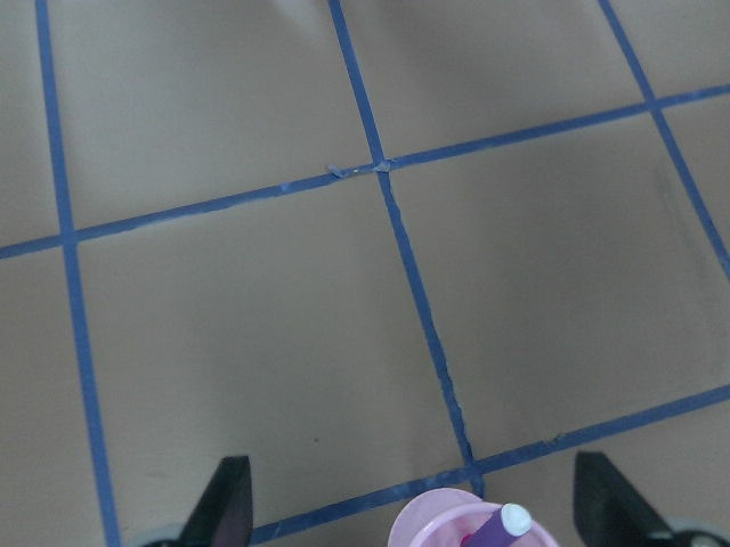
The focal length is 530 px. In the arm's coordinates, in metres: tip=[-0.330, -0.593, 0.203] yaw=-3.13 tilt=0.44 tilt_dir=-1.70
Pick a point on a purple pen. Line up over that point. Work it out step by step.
Purple pen: pixel (508, 523)
Spot straight below the gripper: (370, 459)
Offset right in the picture ≈ 0.061 m
Offset up in the picture ≈ -0.030 m
Picture right, in the arm's axes = (cos(yaw), sin(yaw)) = (cos(-3.13), sin(-3.13)) = (-1.000, -0.012)
Picture up, in the arm's axes = (-sin(yaw), cos(yaw)) = (0.012, -1.000)
Move = offset right × picture right + offset up × picture up = 0.061 × (-1.000, -0.012) + (-0.030) × (0.012, -1.000) = (-0.061, 0.029) m
Target = tip + move = (-0.330, -0.593) + (-0.061, 0.029) = (-0.391, -0.564) m
Distance to move = √((-0.061)² + 0.029²) = 0.068 m
Lined up to begin with (within 0.02 m)? 0.068 ≥ 0.02, so no
